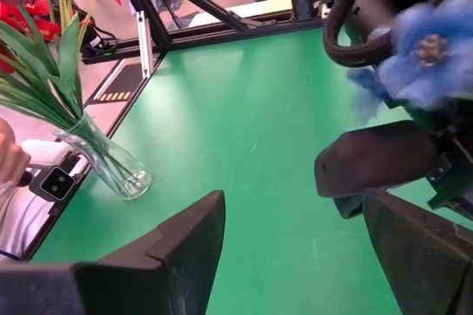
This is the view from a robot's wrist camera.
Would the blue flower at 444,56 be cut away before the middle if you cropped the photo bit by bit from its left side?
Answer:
no
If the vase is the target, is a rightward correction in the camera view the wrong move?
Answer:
yes
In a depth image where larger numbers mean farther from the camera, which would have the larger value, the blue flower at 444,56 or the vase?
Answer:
the vase
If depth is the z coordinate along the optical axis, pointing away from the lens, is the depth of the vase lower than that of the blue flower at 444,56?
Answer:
no
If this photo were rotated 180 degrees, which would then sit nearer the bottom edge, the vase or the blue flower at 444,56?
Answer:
the blue flower
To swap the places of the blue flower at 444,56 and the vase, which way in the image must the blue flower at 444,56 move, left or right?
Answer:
left
